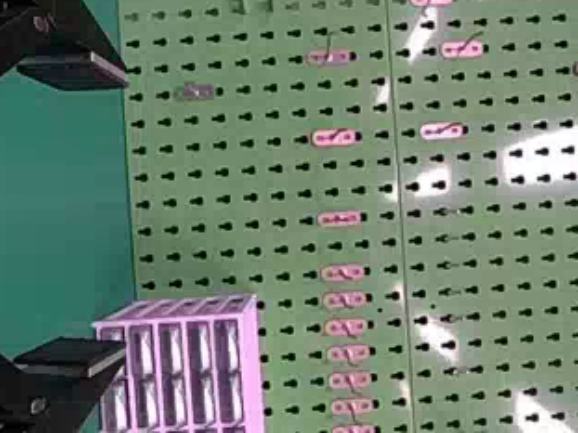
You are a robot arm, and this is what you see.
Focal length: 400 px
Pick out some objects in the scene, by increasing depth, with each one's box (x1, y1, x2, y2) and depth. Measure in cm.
- pink drawer organizer: [93, 295, 264, 433], 58.1 cm
- pink pegboard hook: [312, 128, 361, 147], 73.4 cm
- pink pegboard hook: [325, 318, 368, 338], 73.6 cm
- pink pegboard hook: [323, 292, 368, 310], 73.6 cm
- pink pegboard hook: [327, 344, 372, 366], 73.6 cm
- pink pegboard hook: [322, 264, 366, 282], 73.6 cm
- pink pegboard hook: [331, 398, 375, 416], 73.7 cm
- pink pegboard hook: [440, 39, 485, 59], 73.9 cm
- pink pegboard hook: [329, 372, 372, 390], 73.9 cm
- pink pegboard hook: [307, 50, 355, 67], 73.9 cm
- pink pegboard hook: [420, 123, 468, 141], 74.1 cm
- pink pegboard hook: [318, 210, 364, 227], 74.3 cm

